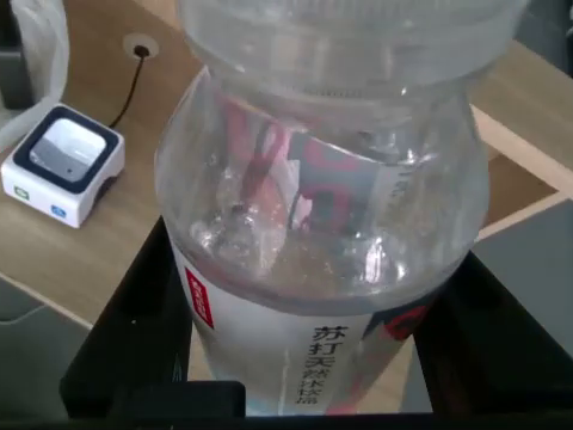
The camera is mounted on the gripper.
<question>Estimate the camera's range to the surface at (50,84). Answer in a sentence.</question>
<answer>It's about 0.427 metres away.</answer>
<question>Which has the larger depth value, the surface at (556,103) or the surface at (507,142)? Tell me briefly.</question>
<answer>The surface at (556,103), I'd say.</answer>
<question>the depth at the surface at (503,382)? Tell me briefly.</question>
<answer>0.068 metres, roughly.</answer>
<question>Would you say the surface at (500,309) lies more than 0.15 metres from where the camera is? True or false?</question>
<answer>false</answer>
